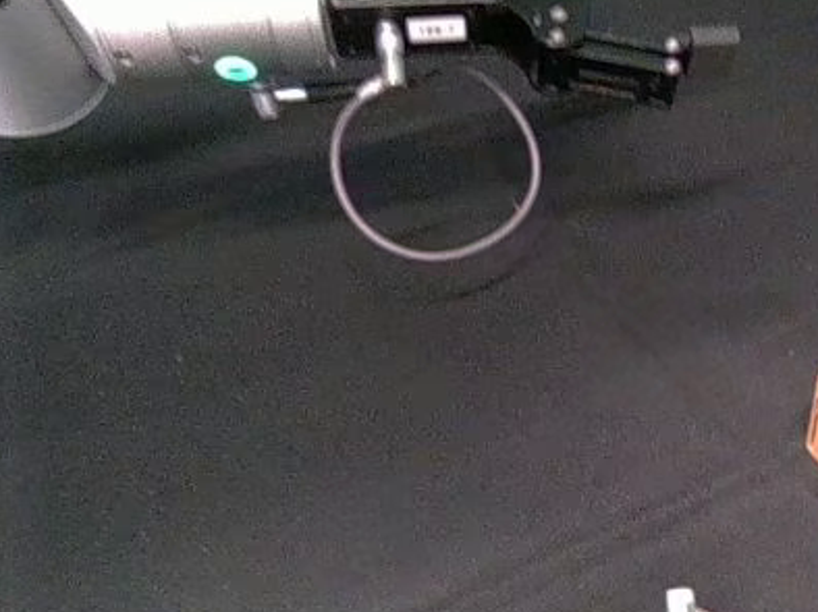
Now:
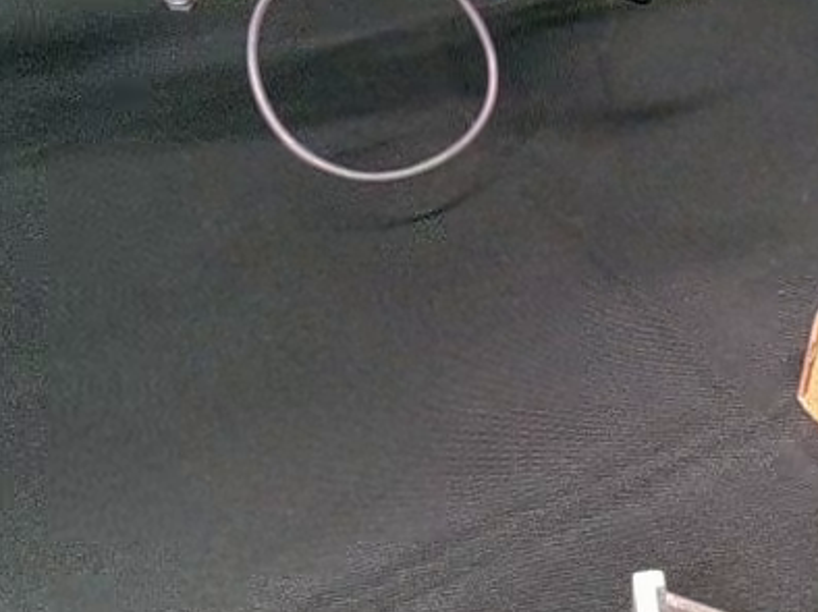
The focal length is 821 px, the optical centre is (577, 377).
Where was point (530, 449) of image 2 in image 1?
[574, 492]
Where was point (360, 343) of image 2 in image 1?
[423, 401]
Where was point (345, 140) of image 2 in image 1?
[409, 222]
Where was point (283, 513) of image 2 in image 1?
[363, 548]
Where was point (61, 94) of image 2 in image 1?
[155, 185]
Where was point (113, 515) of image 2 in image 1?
[218, 550]
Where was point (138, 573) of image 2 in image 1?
[242, 599]
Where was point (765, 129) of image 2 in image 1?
[774, 208]
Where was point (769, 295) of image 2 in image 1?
[780, 356]
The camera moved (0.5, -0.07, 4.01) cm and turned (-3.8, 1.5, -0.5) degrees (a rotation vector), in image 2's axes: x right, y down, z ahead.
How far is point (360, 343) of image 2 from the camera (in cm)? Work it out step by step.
Match in image 1: (423, 401)
Lens distortion: small
With the camera's turn undone = (423, 401) rotated by (3.8, -1.5, 0.5) degrees = (401, 345)
Shift in x = 401 − 360 = 41 px
Pixels from centre = 401 − 577 = -176 px
Depth = (focal length × move right − pixels from centre × move ahead) / shift = (821 × 0.5 − (-176) × 4.01) / 41 = (410.5 − (-705.76)) / 41 = 1116.26 / 41 = 27.2 cm
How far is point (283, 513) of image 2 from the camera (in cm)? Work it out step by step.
Match in image 1: (363, 548)
Lens distortion: small
With the camera's turn undone = (363, 548) rotated by (3.8, -1.5, 0.5) degrees = (341, 491)
Shift in x = 341 − 283 = 58 px
Pixels from centre = 341 − 577 = -236 px
Depth = (focal length × move right − pixels from centre × move ahead) / shift = (821 × 0.5 − (-236) × 4.01) / 58 = (410.5 − (-946.36)) / 58 = 1356.86 / 58 = 23.4 cm
